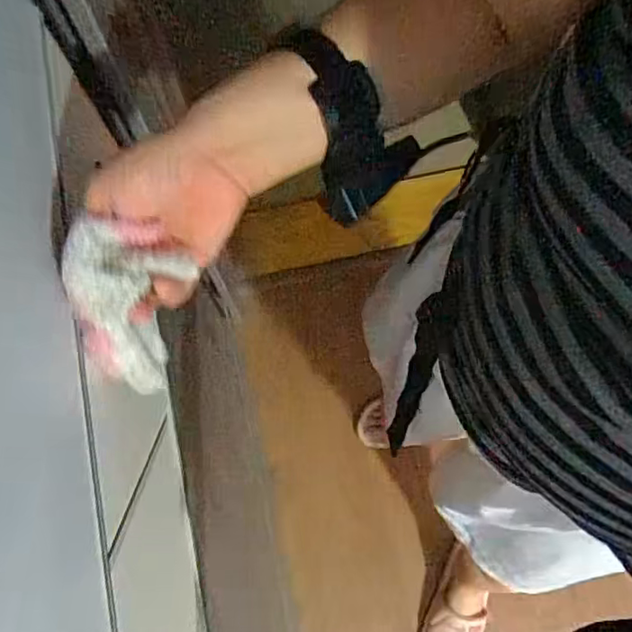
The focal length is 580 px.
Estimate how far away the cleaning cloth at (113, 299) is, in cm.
32.8
